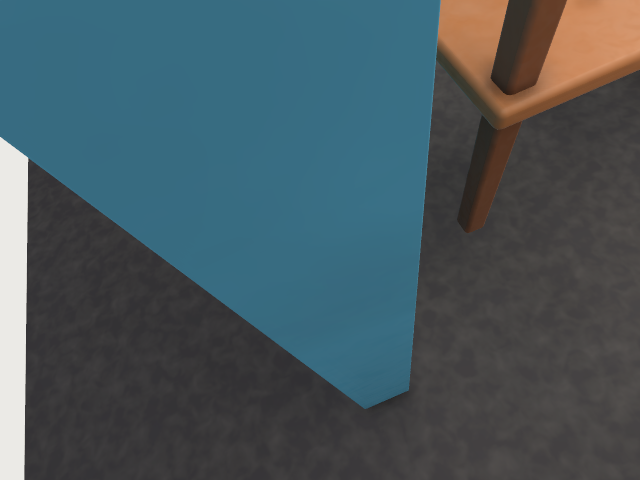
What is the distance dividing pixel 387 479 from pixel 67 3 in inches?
47.76

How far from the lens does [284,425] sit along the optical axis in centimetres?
116.3

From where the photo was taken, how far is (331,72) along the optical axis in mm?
134

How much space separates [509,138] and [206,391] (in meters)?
1.116

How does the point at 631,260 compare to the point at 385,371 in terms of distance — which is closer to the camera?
the point at 385,371

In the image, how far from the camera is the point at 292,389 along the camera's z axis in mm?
1205

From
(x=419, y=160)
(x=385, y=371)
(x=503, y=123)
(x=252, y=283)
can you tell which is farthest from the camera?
(x=385, y=371)

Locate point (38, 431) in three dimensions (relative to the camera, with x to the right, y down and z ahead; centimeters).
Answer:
(-93.2, 63.4, 129.9)

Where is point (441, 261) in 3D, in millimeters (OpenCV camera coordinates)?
(401, 71, 1296)

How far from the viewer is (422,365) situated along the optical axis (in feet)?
3.821

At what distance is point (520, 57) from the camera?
0.497 metres

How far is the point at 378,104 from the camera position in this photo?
154mm

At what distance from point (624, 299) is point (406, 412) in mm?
714

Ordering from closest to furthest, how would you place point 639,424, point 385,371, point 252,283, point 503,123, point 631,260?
point 252,283 < point 503,123 < point 385,371 < point 639,424 < point 631,260

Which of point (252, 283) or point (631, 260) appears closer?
point (252, 283)

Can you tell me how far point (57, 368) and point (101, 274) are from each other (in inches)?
14.15

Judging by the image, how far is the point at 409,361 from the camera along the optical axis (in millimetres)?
709

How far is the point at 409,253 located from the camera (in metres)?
0.291

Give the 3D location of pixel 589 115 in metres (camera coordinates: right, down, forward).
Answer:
(0.987, -0.456, 1.437)

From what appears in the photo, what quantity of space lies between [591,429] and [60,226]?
2.018 m

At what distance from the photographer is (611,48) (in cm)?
55.4

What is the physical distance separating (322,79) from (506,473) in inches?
47.04
